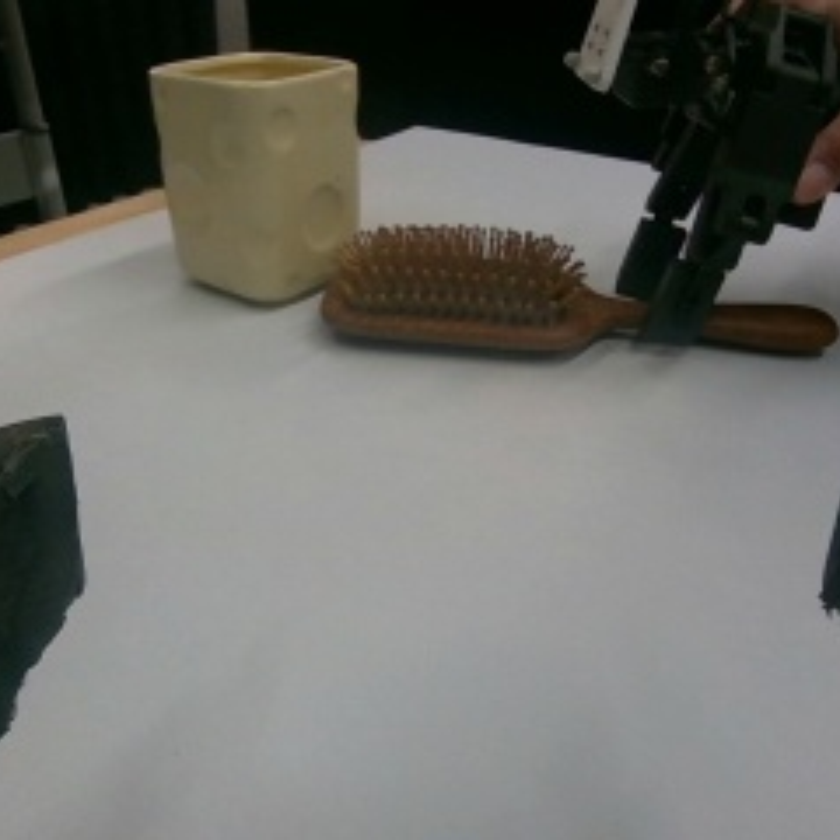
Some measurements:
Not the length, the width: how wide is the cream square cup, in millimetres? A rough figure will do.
98
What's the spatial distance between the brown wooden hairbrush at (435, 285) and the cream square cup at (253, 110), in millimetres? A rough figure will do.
113
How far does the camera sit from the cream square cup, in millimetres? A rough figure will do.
338
